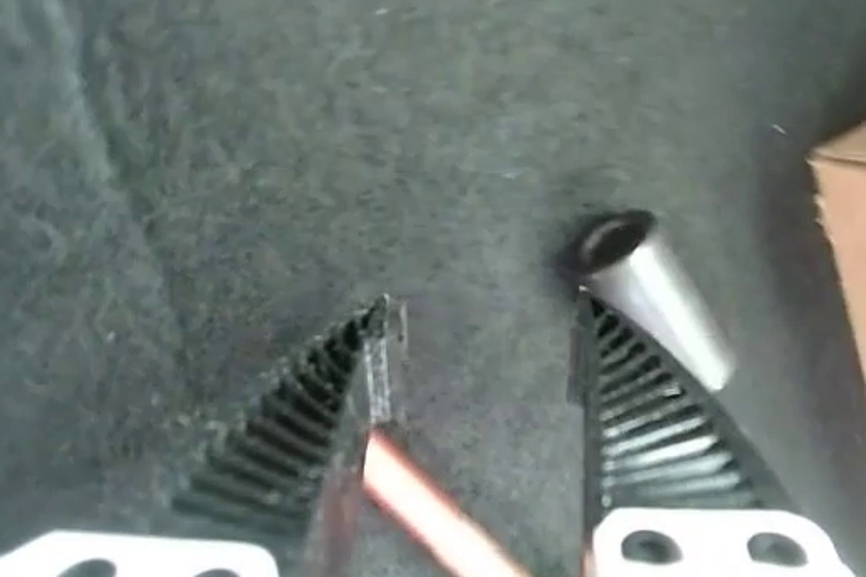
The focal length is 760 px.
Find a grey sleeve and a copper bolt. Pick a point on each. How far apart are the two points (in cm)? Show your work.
Grey sleeve: at (646, 289), depth ~ 14.3 cm
Copper bolt: at (425, 520), depth ~ 15.6 cm
Offset in the image plane ~ 6.4 cm
Depth offset = 15.6 - 14.3 = 1.3 cm
Distance = sqrt(offset in the image plane**2 + depth offset**2) = sqrt(6.4**2 + 1.3**2) = 6.5 cm
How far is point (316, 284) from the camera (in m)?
0.146
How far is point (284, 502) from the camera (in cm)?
8.6
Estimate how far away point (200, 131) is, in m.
0.135
